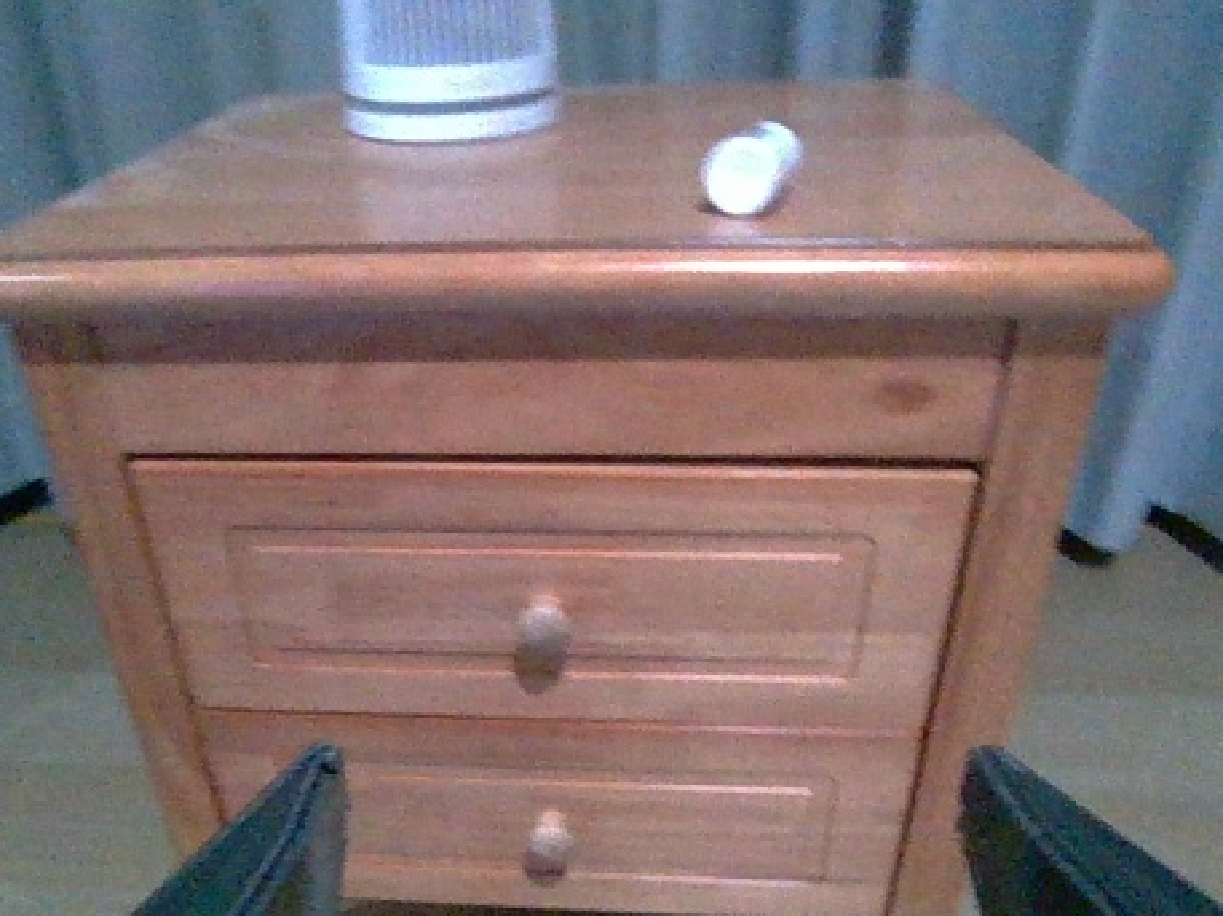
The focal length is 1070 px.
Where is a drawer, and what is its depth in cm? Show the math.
Pixel: (405, 587)
Edge pixels: (158, 576), (947, 601)
Apparent size = sqrt((947 - 158)^2 + (601 - 576)^2) = 789 px
Real size ≈ 37.9 cm
Distance = focal length * real size / apparent size = 1070 * 37.9 / 789 = 51.4 cm
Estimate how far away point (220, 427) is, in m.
0.478
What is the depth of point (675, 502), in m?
0.477
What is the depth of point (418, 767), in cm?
57.6
